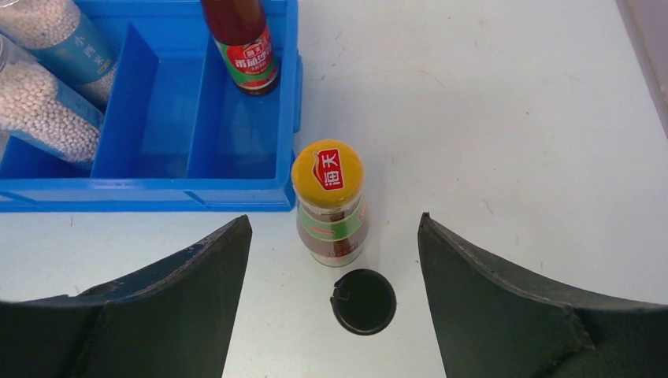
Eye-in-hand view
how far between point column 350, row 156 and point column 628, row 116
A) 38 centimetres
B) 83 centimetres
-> A
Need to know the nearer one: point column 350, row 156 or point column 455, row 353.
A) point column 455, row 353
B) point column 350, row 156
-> A
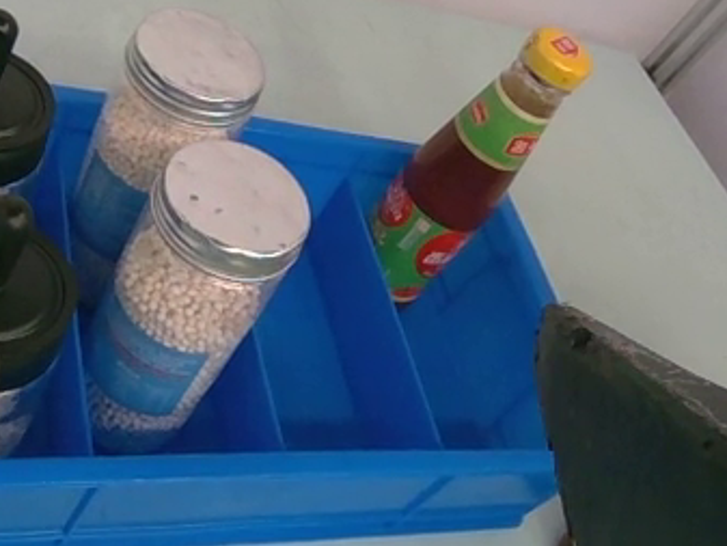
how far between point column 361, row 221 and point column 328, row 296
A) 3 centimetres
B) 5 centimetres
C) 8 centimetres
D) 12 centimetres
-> B
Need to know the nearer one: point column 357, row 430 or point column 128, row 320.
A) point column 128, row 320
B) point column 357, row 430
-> A
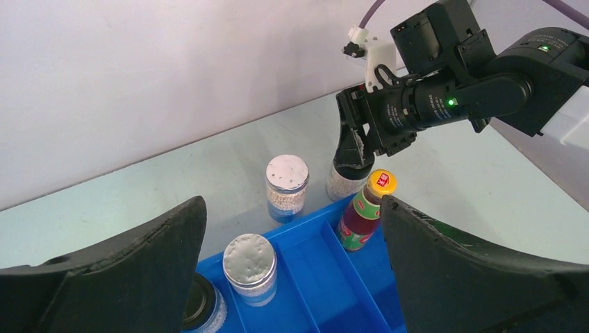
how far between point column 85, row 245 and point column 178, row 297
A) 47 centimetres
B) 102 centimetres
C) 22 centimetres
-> A
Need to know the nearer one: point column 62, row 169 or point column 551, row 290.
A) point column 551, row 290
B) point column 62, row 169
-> A
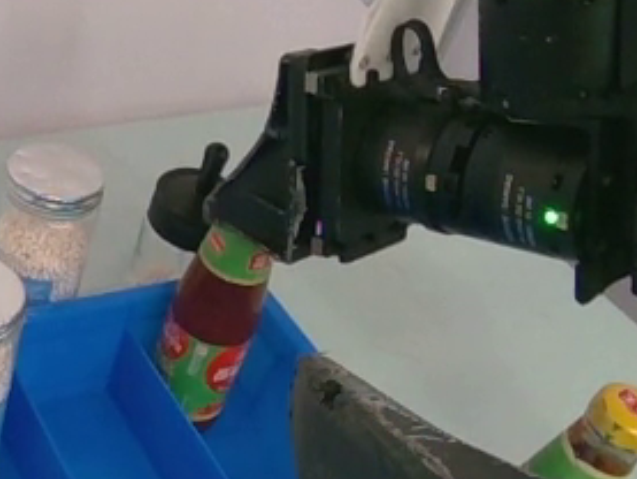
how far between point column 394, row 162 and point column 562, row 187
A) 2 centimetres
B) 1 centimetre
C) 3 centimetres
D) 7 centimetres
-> D
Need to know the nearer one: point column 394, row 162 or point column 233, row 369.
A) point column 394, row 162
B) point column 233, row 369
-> A
